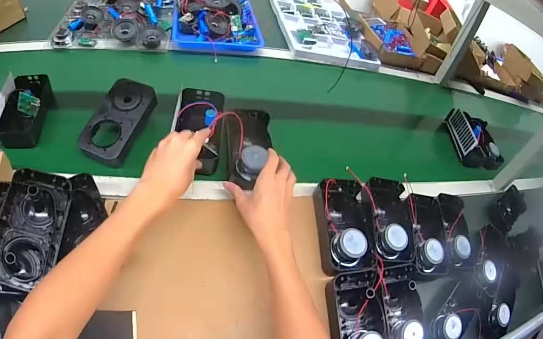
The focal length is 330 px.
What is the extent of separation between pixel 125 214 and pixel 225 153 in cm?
27.3

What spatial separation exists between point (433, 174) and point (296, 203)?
66.4cm

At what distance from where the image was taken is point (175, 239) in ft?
1.649

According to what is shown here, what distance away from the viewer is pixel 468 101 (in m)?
1.201

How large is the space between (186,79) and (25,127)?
407 millimetres

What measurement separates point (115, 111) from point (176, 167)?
236 mm

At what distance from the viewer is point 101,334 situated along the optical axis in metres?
0.387

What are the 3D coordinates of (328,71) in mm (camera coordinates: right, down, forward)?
(176, -279, 915)

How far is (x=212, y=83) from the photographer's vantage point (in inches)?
30.54

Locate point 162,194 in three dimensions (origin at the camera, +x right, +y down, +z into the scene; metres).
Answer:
(-0.143, 0.035, 0.409)

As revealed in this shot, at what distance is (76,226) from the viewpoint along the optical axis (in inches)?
18.60

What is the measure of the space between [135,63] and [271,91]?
367 mm

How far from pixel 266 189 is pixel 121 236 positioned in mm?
222

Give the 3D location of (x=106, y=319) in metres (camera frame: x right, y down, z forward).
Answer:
(-0.233, 0.234, 0.406)

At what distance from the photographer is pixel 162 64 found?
2.540ft

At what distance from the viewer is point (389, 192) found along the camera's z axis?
0.662 m

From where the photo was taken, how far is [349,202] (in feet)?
2.017

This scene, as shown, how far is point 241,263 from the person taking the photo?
0.519 metres
